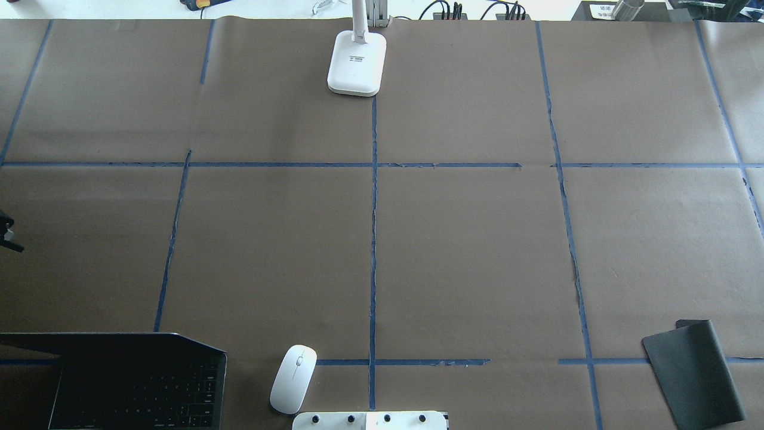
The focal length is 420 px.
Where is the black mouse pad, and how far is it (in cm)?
(691, 371), 75.8 cm
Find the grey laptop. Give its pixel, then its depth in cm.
(107, 381), 73.1 cm
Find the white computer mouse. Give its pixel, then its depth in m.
(297, 366), 0.732 m
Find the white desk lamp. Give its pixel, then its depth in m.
(356, 68), 0.963 m
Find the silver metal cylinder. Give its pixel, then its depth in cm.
(626, 10), 107.5 cm
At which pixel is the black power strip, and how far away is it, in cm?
(515, 15), 112.2 cm
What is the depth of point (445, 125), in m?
0.935
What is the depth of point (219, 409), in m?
0.721
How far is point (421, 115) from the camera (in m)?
0.941
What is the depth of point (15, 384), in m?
0.734
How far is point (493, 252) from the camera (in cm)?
83.1
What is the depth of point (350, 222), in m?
0.852
